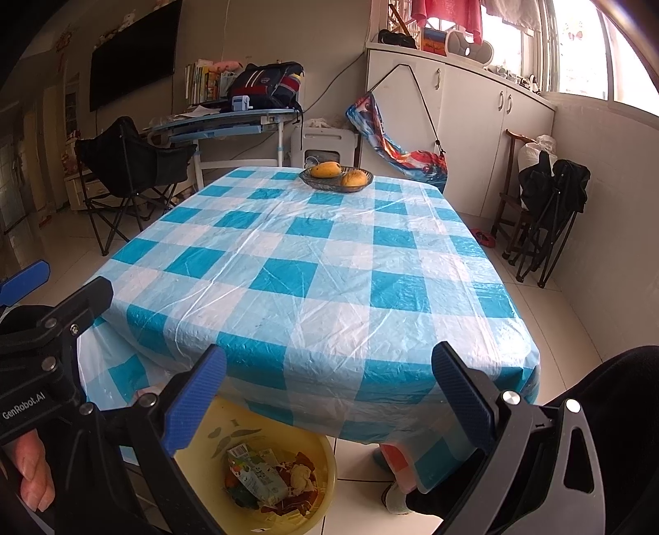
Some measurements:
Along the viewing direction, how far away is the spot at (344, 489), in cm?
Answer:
approximately 39.0 centimeters
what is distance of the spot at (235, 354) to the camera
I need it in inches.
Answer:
approximately 6.8 inches
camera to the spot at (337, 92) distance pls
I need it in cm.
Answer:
approximately 123.5 centimeters
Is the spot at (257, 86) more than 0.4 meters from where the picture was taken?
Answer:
yes
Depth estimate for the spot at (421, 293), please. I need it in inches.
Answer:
approximately 9.0 inches
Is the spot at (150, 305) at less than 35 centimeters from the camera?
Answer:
yes
